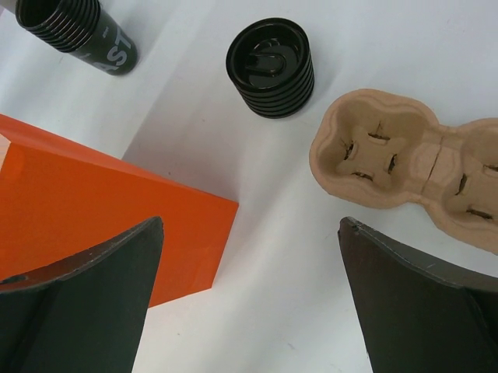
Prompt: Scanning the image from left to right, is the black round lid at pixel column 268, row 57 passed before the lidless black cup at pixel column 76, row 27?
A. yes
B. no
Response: B. no

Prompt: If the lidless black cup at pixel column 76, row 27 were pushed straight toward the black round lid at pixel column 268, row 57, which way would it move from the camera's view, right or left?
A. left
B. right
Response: B. right

